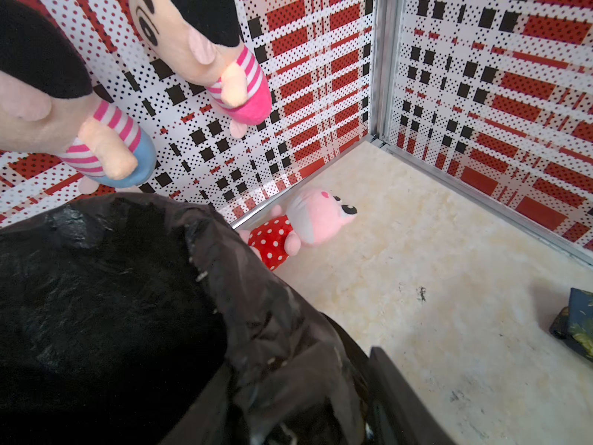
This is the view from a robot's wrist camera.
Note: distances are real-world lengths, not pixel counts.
[INFO] the spot at (484, 176) ↔ the spot at (384, 40) distance: 33 cm.
[INFO] the spot at (560, 229) ↔ the spot at (480, 221) distance: 15 cm.
[INFO] the spot at (294, 101) ↔ the spot at (221, 87) distance: 23 cm.
[INFO] nearer of the spot at (543, 167) and the spot at (221, 87): The spot at (221, 87).
